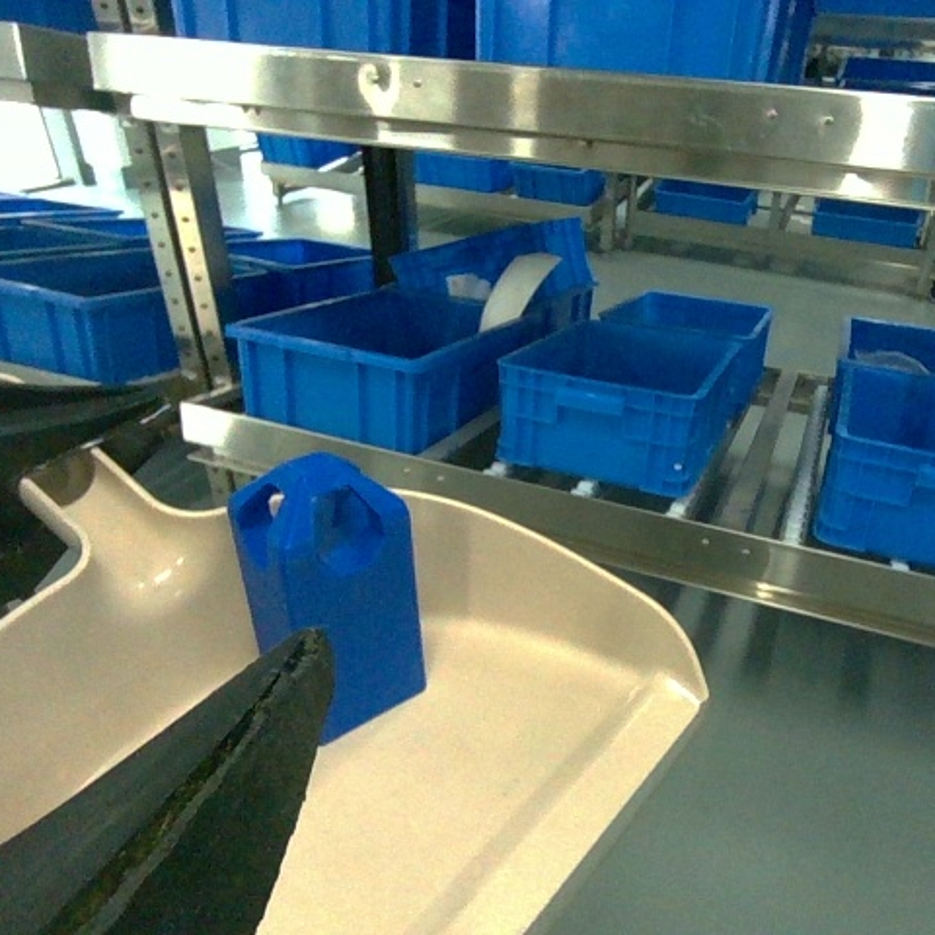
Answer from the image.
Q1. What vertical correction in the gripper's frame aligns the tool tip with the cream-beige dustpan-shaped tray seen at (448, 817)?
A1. 150 millimeters down.

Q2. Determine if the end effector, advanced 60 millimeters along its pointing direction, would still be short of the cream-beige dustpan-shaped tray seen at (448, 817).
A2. Yes.

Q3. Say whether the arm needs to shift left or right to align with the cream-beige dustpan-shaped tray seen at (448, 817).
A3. Left.

